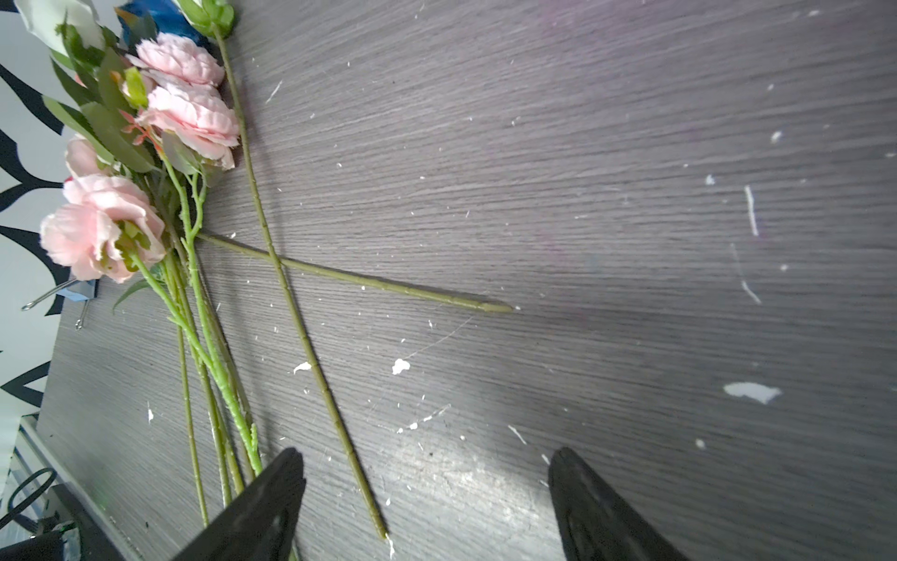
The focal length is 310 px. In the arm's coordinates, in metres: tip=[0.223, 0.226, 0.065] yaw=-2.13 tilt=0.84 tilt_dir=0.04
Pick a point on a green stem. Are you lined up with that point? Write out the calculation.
Green stem: pixel (369, 281)
Where the gripper would land if lowered vertically: (490, 424)
Error right in the image ≈ -0.069 m
Error up in the image ≈ 0.067 m
Image right, in the arm's axes = (cos(yaw), sin(yaw)) = (cos(-2.13), sin(-2.13)) = (-0.531, -0.848)
Image up, in the arm's axes = (-sin(yaw), cos(yaw)) = (0.848, -0.531)
Move = error right × image right + error up × image up = -0.069 × (-0.531, -0.848) + 0.067 × (0.848, -0.531) = (0.093, 0.023) m
New position = tip + move = (0.223, 0.226) + (0.093, 0.023) = (0.316, 0.249) m
Distance to move = √(0.093² + 0.023²) = 0.096 m
Lined up (within 0.02 m)? 0.096 ≥ 0.02, so no
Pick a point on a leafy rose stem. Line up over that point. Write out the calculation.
Leafy rose stem: pixel (219, 38)
Where the gripper would land if lowered vertically: (490, 424)
Error right in the image ≈ -0.241 m
Error up in the image ≈ 0.299 m
Image right, in the arm's axes = (cos(yaw), sin(yaw)) = (cos(-2.13), sin(-2.13)) = (-0.531, -0.848)
Image up, in the arm's axes = (-sin(yaw), cos(yaw)) = (0.848, -0.531)
Move = error right × image right + error up × image up = -0.241 × (-0.531, -0.848) + 0.299 × (0.848, -0.531) = (0.382, 0.046) m
New position = tip + move = (0.223, 0.226) + (0.382, 0.046) = (0.605, 0.272) m
Distance to move = √(0.382² + 0.046²) = 0.385 m
Lined up already (within 0.02 m)? 0.385 ≥ 0.02, so no
